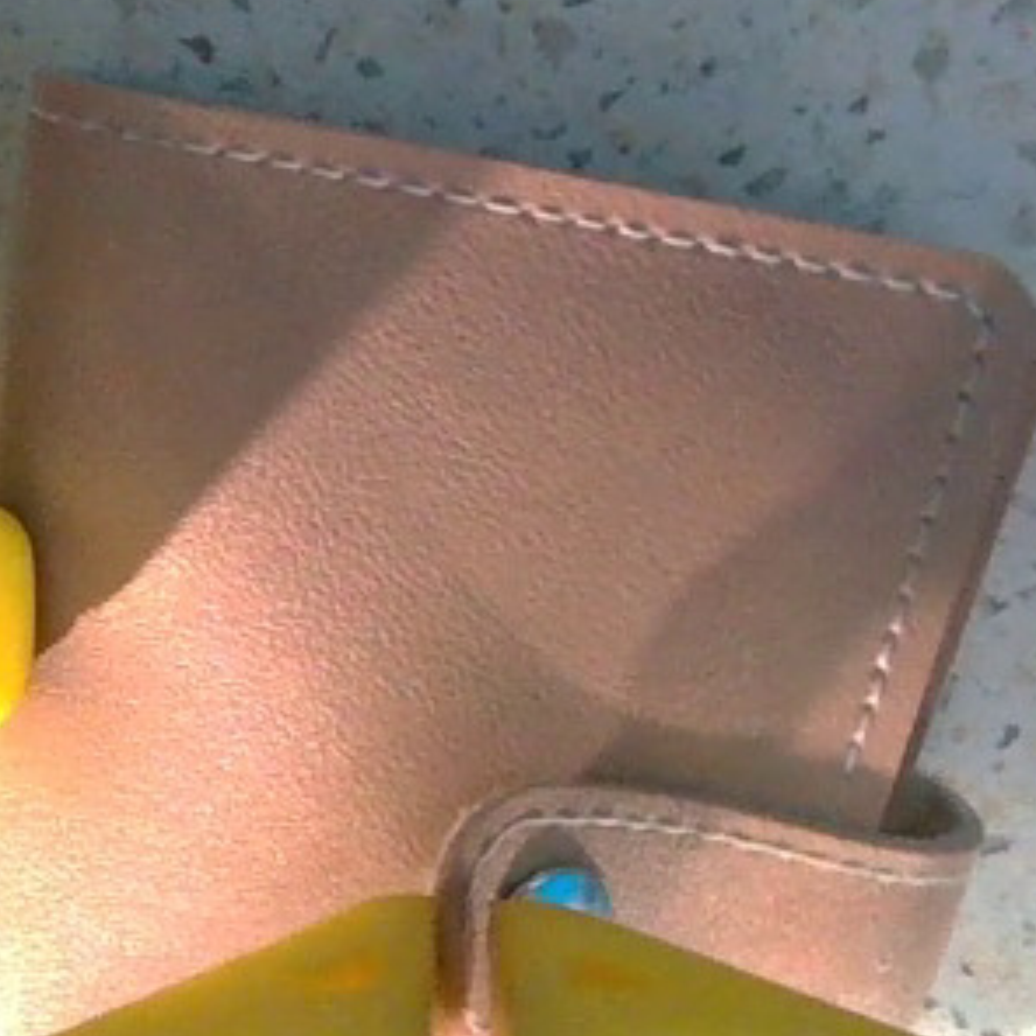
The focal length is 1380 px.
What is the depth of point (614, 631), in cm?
9.8
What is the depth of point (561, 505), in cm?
9.7
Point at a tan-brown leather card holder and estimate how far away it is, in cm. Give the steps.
Location: (502, 519)
Edge pixels: (44, 582), (933, 695)
Size in pixels = √((933 - 44)² + (695 - 582)²) = 896 px
True size ≈ 6.6 cm
Depth = focal length · true size / size in pixels = 1380 · 6.6 / 896 = 10.2 cm
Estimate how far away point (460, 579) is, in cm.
9.9
